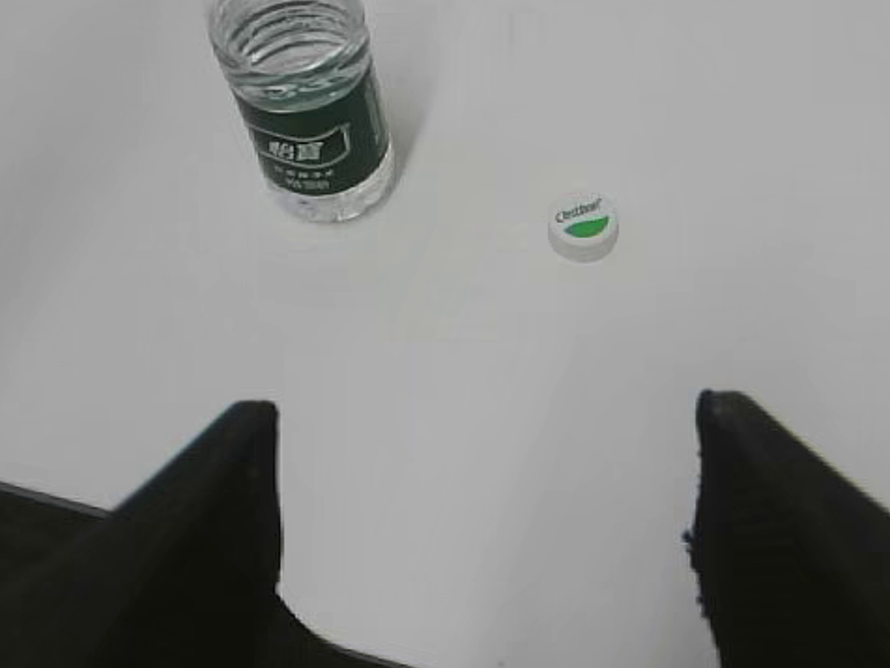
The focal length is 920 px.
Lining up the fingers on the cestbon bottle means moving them 6.8 cm to the left and 0.6 cm up.
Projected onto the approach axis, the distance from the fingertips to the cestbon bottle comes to 24.4 cm.
